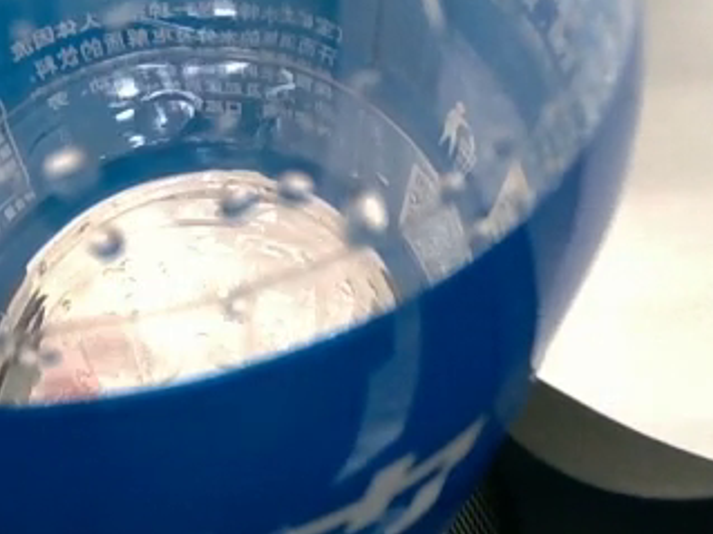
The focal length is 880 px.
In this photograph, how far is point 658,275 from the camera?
9.04 inches

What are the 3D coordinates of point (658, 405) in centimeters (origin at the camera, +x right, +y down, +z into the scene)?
(9.1, 4.2, 28.6)

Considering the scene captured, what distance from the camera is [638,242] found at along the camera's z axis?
21.8 centimetres

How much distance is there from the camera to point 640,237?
217 millimetres

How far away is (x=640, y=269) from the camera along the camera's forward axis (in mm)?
227

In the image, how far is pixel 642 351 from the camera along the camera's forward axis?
260 mm

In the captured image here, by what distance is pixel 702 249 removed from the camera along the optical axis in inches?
8.63

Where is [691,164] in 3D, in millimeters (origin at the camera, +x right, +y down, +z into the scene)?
(71, -22, 195)

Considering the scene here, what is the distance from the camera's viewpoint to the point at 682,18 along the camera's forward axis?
16.3cm

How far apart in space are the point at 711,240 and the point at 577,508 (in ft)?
0.594

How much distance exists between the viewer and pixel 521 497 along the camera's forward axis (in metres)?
0.057

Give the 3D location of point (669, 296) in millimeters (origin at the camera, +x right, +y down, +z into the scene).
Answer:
(79, 7, 237)

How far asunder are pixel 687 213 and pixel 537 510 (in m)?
0.169

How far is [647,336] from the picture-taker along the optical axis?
0.831ft
